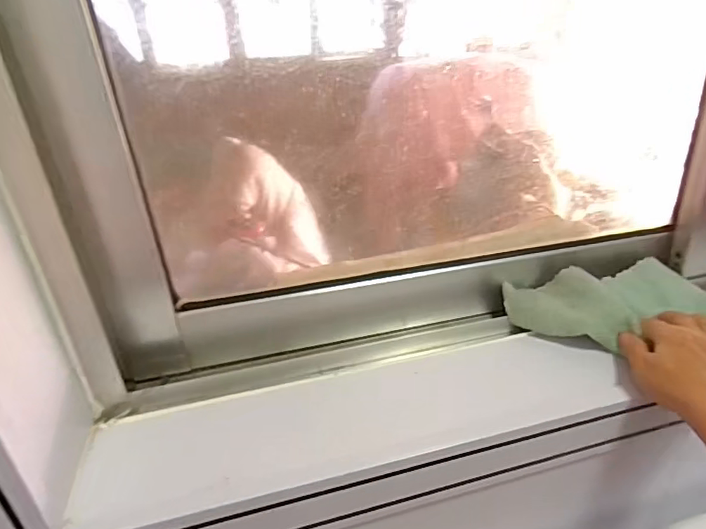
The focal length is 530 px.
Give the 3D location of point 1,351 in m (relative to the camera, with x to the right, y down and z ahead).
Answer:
(-0.210, 0.053, 0.351)

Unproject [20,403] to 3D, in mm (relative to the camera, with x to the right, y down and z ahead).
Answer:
(-207, 88, 365)

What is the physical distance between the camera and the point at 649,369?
0.419 m

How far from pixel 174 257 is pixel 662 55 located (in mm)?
768

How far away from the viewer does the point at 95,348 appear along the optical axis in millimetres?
462

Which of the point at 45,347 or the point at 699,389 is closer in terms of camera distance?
the point at 699,389

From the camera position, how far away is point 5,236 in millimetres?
377

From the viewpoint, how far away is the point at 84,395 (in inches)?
18.61

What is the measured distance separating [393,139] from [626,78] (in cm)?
58.7

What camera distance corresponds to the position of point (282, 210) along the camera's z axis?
5.596 ft

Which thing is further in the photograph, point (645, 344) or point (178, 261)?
point (178, 261)

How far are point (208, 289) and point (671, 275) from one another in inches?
20.37

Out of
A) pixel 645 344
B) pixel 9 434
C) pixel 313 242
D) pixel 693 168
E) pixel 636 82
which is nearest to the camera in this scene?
pixel 9 434

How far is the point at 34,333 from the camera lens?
39.8 centimetres

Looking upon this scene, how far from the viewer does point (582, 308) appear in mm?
497

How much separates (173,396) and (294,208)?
126.7cm

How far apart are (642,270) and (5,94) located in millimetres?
586

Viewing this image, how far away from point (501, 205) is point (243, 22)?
1.415 ft

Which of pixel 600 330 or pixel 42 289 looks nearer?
pixel 42 289

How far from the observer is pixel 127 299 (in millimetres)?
525

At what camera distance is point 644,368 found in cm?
42.4

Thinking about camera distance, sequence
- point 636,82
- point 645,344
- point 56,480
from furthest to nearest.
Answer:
point 636,82, point 645,344, point 56,480

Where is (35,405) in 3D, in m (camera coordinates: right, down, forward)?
(-0.210, 0.095, 0.385)
